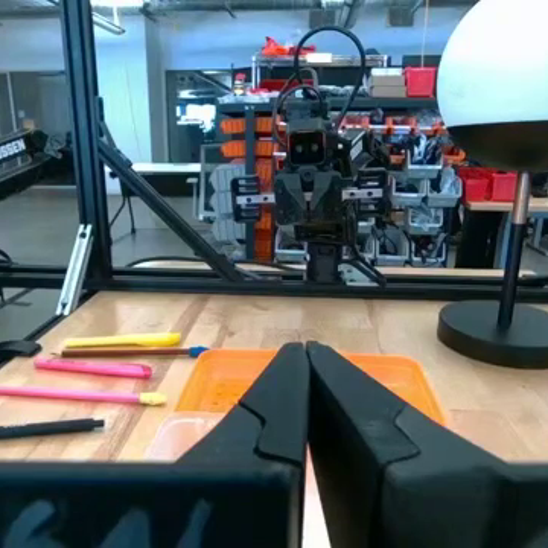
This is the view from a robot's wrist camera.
- In which lateral direction, left or right, does the black pen sit relative to the gripper?
- left
- Looking through the gripper camera, what's the vertical distance between the gripper's aim line and the black pen?
- 21.4 cm down
- gripper pushed 63 cm where it points... still short of the black pen?
- no
